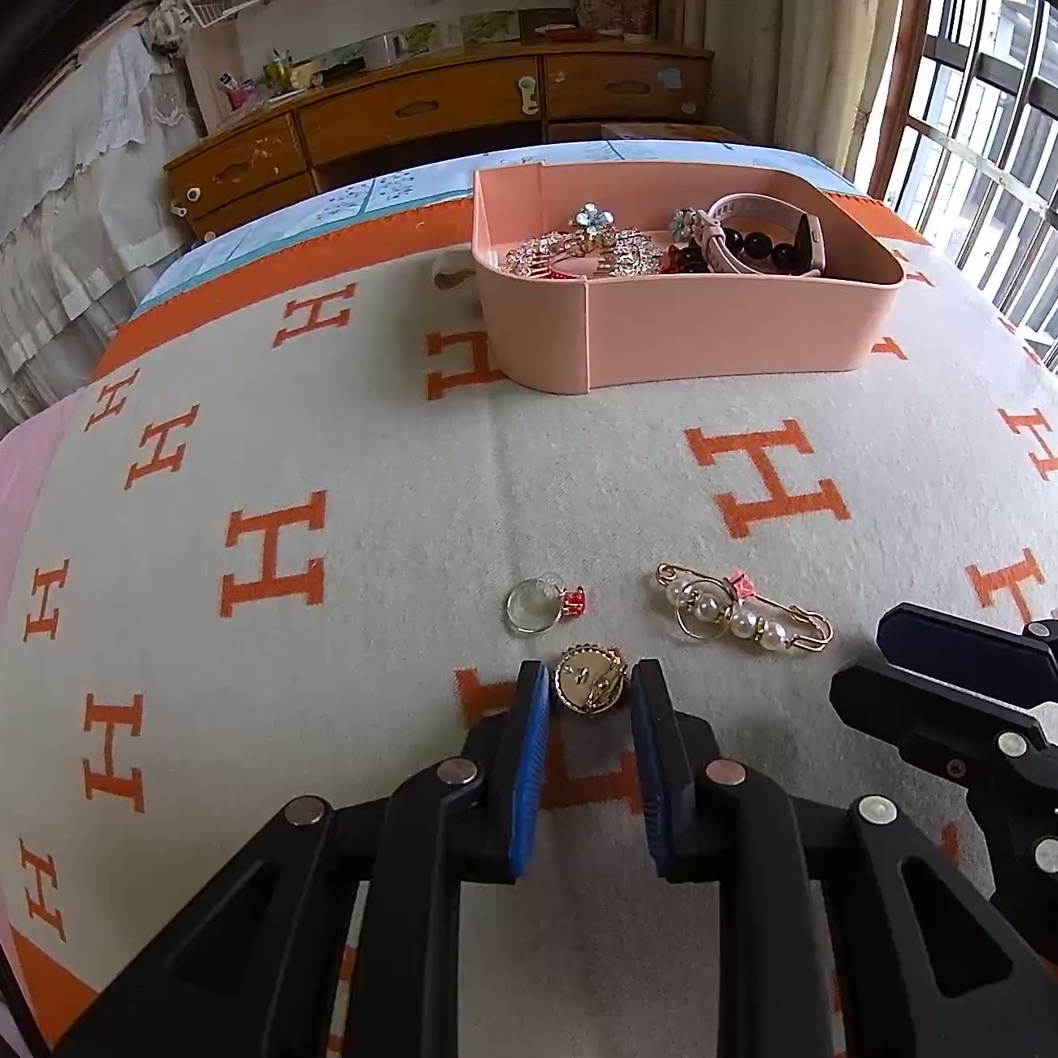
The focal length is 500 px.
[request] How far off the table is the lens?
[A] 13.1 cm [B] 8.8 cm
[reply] [A]
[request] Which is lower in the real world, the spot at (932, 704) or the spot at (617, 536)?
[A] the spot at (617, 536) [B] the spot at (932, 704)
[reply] [A]
